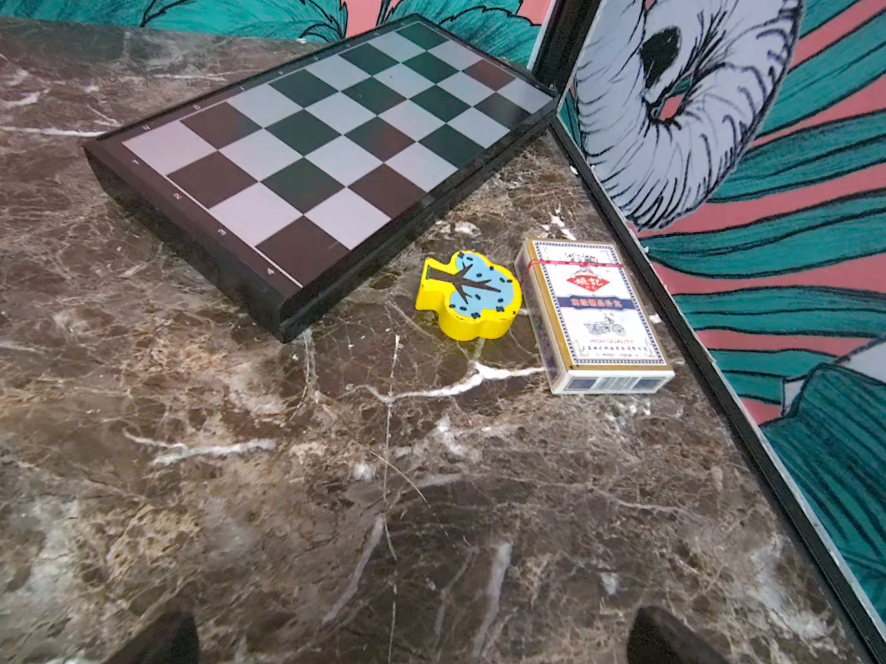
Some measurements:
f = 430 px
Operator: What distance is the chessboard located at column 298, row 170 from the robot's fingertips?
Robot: approx 21.9 centimeters
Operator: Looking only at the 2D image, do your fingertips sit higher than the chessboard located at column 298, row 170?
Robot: no
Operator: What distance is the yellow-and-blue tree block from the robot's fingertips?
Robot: approx 16.8 centimeters
